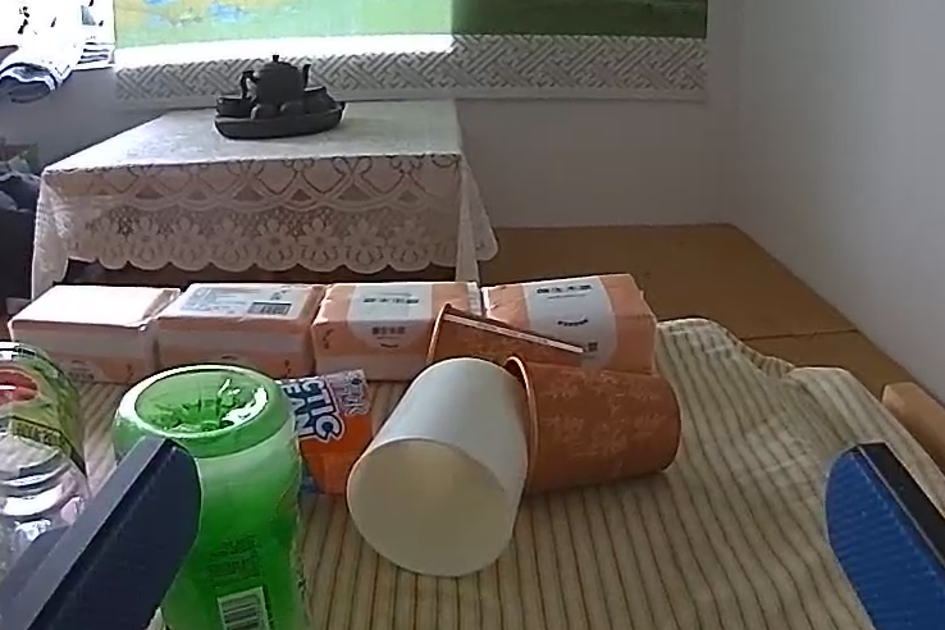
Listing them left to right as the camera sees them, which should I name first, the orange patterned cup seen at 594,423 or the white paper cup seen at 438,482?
the white paper cup
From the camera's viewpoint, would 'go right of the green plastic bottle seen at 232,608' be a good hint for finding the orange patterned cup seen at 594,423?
yes
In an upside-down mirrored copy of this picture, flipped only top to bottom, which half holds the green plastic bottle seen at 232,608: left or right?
left
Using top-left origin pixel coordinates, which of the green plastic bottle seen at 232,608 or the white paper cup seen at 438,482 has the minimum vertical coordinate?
the white paper cup
